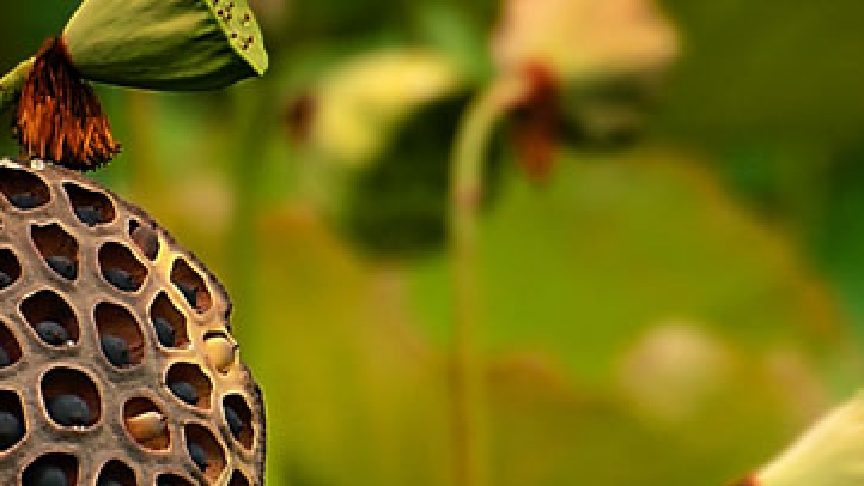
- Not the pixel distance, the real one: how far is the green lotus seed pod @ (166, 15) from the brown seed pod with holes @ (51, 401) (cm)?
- 9.3 centimeters
